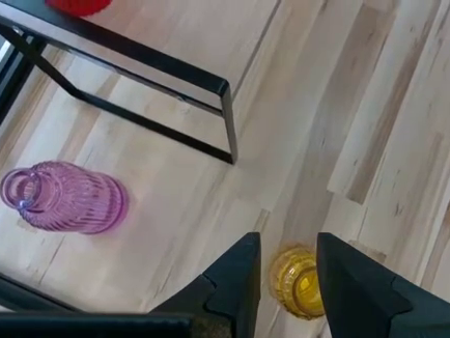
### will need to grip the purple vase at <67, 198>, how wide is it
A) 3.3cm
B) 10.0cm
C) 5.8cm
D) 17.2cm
C) 5.8cm

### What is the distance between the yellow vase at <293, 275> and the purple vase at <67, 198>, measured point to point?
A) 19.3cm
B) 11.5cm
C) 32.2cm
A) 19.3cm

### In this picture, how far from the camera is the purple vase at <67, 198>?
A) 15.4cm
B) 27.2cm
B) 27.2cm

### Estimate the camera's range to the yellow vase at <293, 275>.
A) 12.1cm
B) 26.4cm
B) 26.4cm

